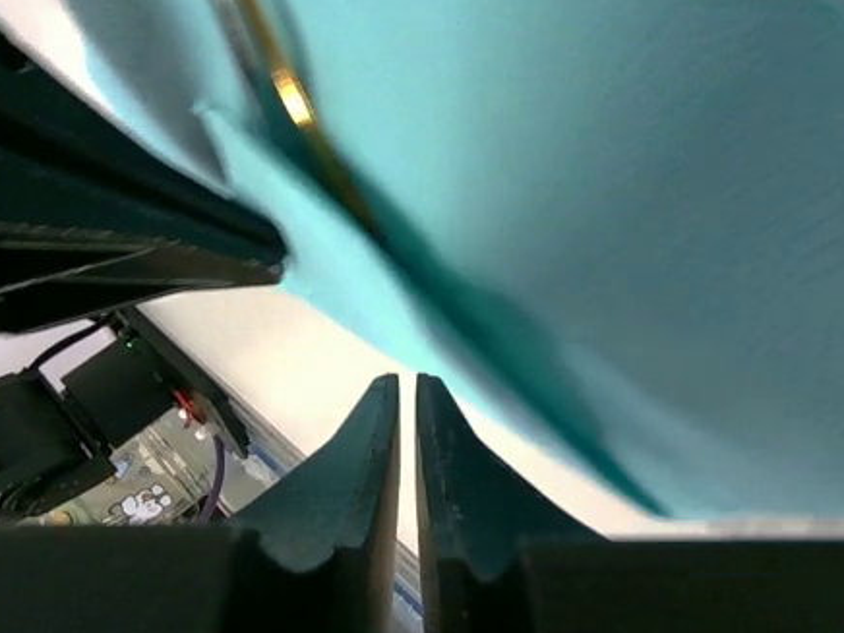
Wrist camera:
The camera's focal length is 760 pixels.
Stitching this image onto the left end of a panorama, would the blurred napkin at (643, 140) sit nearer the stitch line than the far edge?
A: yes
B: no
A: yes
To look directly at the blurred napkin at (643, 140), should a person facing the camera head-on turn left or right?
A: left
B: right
A: left
